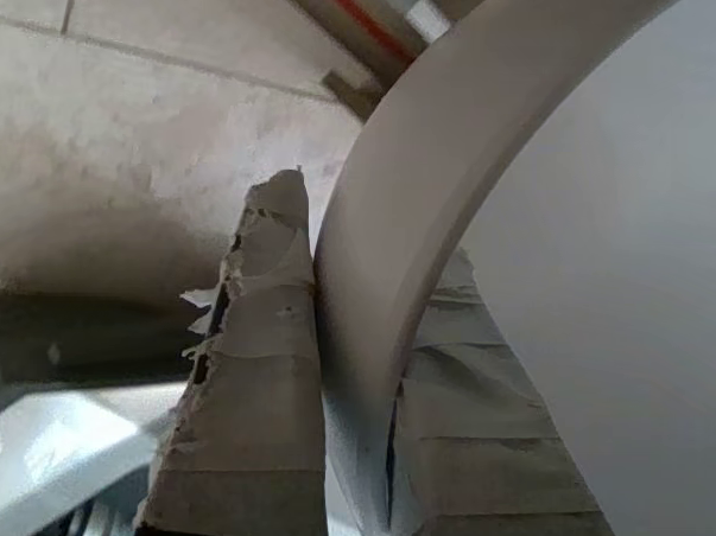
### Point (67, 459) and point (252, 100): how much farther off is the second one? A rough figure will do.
18cm.

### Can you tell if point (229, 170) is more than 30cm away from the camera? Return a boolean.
True

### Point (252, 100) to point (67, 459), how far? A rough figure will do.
35cm.

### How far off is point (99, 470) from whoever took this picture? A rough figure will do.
50cm.

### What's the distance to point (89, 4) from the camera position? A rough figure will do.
59cm.

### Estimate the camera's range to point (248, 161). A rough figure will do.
71cm.

